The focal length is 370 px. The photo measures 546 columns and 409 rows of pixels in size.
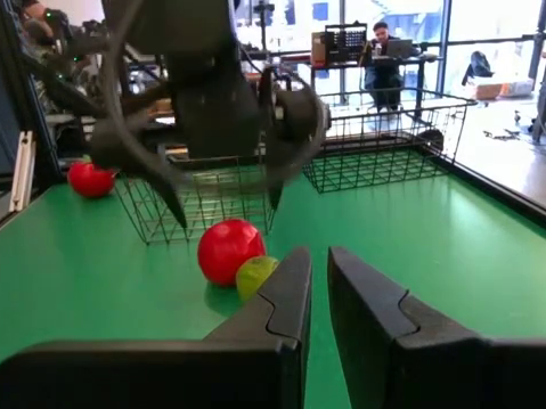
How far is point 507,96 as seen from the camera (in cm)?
387.6

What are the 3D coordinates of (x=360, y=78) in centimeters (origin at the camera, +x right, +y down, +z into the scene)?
(84.3, -121.0, 348.0)

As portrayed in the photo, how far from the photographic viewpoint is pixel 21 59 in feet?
2.192

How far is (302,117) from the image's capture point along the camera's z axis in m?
0.306

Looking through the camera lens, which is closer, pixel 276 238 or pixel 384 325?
pixel 384 325

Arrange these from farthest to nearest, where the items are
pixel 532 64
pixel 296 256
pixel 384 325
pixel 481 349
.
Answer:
pixel 532 64
pixel 296 256
pixel 384 325
pixel 481 349

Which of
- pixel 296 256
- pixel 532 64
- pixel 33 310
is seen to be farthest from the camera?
pixel 532 64

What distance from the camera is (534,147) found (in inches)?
134.09

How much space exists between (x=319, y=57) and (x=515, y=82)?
87.97 inches

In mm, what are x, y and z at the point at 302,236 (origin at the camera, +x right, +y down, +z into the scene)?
(40, 42, 486)

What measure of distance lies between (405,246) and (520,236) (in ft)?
0.471

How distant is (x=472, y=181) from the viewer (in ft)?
1.887

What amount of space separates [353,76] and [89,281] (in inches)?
137.17

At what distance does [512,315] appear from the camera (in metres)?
0.320

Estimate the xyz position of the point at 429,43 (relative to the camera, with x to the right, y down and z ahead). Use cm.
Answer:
(162.6, -167.1, 372.7)

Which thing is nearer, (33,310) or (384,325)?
(384,325)

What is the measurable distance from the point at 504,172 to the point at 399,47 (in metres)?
1.485

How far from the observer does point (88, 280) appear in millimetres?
442

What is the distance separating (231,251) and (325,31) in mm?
3399

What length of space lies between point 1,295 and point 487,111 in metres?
4.365

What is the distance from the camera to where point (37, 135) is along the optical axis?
0.717 m

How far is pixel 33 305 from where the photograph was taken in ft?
1.338

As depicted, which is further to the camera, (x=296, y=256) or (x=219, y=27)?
(x=219, y=27)
